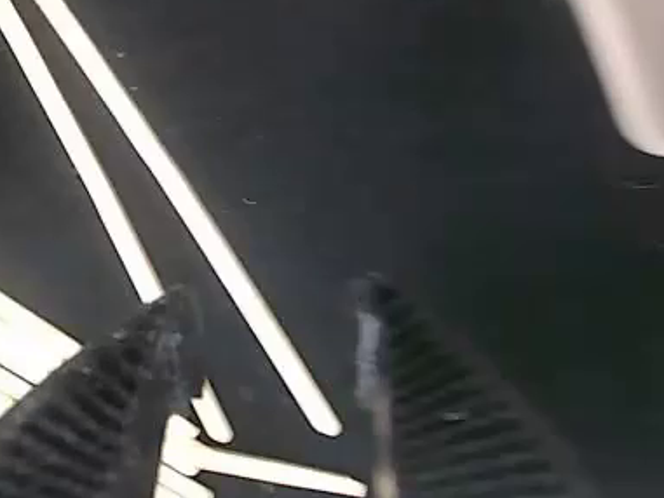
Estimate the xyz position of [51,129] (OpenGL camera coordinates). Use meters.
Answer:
(-0.074, 0.032, -0.204)

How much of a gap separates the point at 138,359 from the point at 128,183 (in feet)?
0.359

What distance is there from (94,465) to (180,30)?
134 millimetres

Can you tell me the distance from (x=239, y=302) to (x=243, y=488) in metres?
0.068

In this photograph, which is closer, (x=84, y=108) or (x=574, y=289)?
(x=84, y=108)

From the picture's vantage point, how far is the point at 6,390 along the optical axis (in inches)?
9.18

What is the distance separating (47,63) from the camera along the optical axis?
7.75 inches

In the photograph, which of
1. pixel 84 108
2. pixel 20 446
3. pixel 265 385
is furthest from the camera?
pixel 265 385

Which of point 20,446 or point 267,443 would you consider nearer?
point 20,446

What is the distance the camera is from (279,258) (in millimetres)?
230

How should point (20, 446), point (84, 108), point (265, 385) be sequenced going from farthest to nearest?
point (265, 385) → point (84, 108) → point (20, 446)

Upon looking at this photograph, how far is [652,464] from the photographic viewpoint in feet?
0.929

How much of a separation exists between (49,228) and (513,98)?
134 millimetres

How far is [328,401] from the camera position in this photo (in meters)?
0.253

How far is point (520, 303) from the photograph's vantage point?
249 mm

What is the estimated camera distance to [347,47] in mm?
208

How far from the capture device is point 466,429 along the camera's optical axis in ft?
0.326

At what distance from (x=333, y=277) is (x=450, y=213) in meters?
0.039

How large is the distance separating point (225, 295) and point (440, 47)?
9.3cm

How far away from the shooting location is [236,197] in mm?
220

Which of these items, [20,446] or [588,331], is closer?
[20,446]

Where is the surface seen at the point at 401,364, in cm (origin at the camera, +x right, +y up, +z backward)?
(1.0, -1.6, -11.2)

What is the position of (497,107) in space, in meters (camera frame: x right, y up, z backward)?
(0.046, 0.039, -0.222)
